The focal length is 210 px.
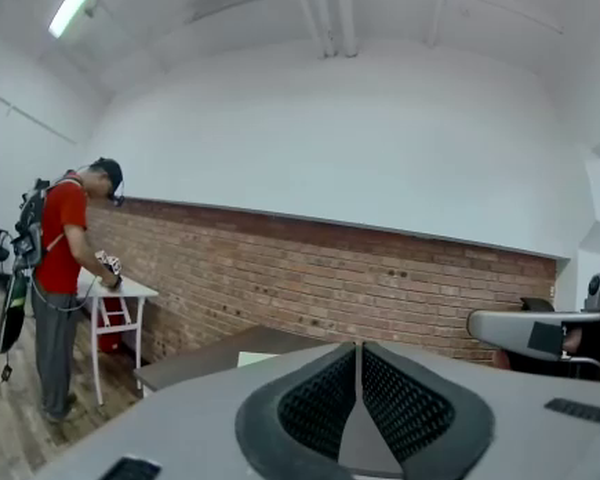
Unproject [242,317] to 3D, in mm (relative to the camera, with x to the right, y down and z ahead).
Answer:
(-382, 491, 1324)

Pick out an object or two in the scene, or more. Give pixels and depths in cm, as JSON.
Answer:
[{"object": "table", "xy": [213, 359], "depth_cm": 72.9}]

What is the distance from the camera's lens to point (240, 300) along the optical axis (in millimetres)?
1349

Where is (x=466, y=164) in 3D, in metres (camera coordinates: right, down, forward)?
(0.927, -0.446, 0.895)

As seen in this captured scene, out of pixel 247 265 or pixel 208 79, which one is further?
pixel 208 79

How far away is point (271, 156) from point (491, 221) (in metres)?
1.379

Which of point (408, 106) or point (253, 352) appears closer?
point (253, 352)

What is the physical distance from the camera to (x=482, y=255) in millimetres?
901

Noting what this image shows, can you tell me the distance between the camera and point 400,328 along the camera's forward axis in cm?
99.9

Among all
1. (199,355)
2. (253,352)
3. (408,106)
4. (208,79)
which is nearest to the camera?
(199,355)

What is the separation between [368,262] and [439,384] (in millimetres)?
1127

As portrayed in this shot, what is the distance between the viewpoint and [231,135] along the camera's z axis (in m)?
1.478

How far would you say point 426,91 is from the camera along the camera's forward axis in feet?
3.456

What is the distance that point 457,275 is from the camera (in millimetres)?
940

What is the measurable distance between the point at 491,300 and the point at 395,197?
0.840 metres

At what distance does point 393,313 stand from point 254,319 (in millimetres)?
843

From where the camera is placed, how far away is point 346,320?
1.108 metres

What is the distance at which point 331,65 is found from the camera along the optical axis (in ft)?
4.412
